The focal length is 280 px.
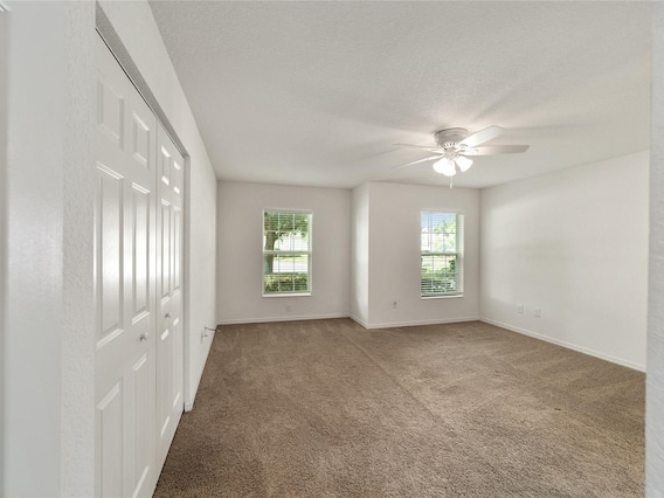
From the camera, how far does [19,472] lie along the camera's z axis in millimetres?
411

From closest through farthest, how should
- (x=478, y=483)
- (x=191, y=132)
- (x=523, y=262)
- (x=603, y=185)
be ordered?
(x=478, y=483)
(x=191, y=132)
(x=603, y=185)
(x=523, y=262)

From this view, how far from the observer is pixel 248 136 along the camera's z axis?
109 inches

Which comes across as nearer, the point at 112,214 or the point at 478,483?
the point at 112,214

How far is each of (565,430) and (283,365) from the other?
2.46 metres

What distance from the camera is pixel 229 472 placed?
1.63 m

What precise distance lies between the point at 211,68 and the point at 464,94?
1717mm

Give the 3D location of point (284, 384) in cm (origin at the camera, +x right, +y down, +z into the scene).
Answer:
(-46, 130, 270)

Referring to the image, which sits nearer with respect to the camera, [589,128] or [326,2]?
[326,2]

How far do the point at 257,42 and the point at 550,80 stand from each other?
1.85m

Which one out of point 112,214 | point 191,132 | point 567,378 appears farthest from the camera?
point 567,378

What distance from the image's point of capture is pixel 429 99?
6.93 feet

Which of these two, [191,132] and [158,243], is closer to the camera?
[158,243]

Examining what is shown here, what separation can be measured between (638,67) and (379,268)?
348cm

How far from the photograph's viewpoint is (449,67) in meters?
1.75

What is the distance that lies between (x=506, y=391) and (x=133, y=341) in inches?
119

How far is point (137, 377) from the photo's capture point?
1.25 metres

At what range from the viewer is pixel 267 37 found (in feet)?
4.89

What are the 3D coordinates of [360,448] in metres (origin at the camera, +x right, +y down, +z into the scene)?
(0.18, 1.30, 1.85)

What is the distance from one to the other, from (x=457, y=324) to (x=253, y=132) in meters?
4.45

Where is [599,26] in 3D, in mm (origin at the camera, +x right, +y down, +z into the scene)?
(1320, -1103, 1433)

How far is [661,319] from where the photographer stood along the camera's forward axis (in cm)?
38

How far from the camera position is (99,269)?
0.91 meters
